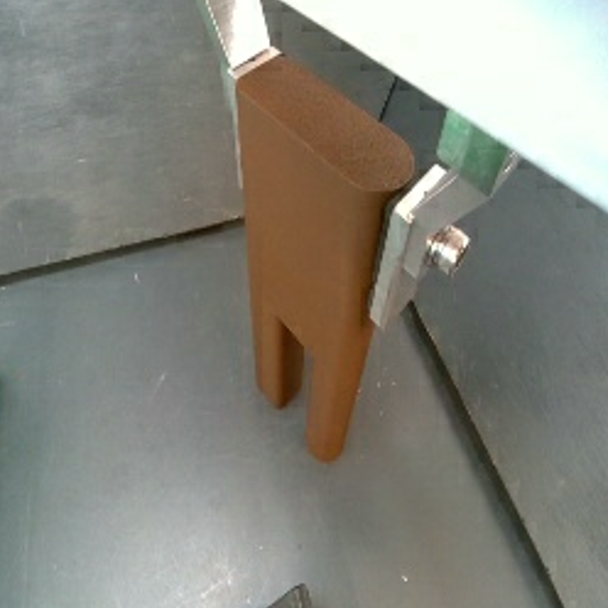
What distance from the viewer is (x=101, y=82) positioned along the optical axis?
0.266m

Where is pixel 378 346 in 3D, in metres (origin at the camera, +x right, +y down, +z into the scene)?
(0.051, 0.022, 0.262)

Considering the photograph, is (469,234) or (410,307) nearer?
(469,234)

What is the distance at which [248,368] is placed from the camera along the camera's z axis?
0.819 ft

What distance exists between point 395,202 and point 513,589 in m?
0.175

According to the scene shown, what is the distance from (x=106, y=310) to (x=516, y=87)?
26.8cm

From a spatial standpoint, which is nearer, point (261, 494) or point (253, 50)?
point (253, 50)

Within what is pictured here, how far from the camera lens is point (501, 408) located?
0.719 ft

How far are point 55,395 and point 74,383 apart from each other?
0.039 feet

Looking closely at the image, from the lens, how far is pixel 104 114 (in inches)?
10.58

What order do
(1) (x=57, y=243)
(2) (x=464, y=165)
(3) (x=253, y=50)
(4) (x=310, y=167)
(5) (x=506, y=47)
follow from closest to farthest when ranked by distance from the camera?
1. (5) (x=506, y=47)
2. (2) (x=464, y=165)
3. (4) (x=310, y=167)
4. (3) (x=253, y=50)
5. (1) (x=57, y=243)

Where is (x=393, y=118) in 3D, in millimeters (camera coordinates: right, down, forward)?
(73, -114, 317)

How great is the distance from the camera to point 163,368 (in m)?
0.246

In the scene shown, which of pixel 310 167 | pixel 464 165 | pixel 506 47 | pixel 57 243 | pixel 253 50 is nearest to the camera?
pixel 506 47

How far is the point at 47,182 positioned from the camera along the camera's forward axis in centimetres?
26.5

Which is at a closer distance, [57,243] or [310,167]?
[310,167]

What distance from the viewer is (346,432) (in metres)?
0.214

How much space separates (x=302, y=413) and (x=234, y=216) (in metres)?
0.133

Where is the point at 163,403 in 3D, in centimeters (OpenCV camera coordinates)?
(-8.7, 4.6, 23.5)

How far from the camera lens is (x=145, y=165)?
0.280m

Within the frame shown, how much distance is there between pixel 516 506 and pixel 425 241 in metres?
0.156

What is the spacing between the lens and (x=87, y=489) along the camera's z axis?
208mm
